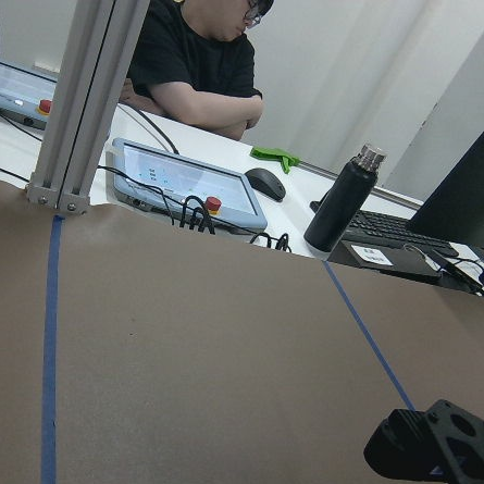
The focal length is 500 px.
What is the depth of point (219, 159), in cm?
122.9
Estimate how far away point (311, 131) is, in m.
2.75
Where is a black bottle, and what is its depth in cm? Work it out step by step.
Location: (356, 182)
Endpoints: (313, 246), (377, 148)
Span in pixels = √((377 − 313)² + (246 − 148)²) = 117 px
Actual span ≈ 23.1 cm
Distance = focal length × actual span ÷ span in pixels = 500 × 23.1 ÷ 117 = 98.7 cm
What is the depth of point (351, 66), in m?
2.57
